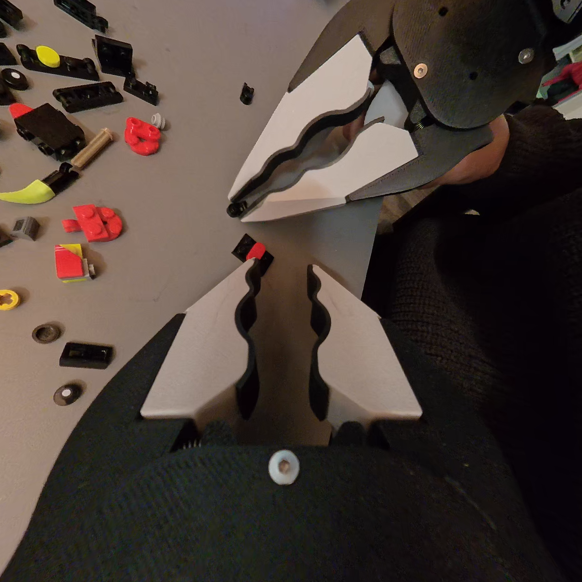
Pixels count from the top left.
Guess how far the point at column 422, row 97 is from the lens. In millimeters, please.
122 millimeters.
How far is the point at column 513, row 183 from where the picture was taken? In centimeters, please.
23.5 centimeters.
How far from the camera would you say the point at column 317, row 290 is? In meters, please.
0.113 meters.
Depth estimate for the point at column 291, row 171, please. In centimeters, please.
20.0 centimeters.
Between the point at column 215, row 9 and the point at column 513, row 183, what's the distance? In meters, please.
0.281 meters.
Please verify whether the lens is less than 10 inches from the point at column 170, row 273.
Yes.
